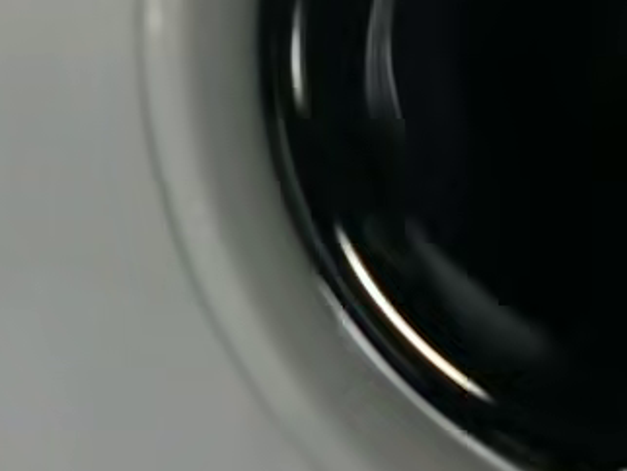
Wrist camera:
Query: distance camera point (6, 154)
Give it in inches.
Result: 7.5 in
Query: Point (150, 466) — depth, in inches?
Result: 7.6 in
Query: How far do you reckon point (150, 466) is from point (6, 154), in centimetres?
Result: 5.6 cm
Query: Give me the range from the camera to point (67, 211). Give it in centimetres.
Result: 19.1 cm
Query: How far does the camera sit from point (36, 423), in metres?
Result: 0.196 m
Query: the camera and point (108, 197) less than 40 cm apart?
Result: yes
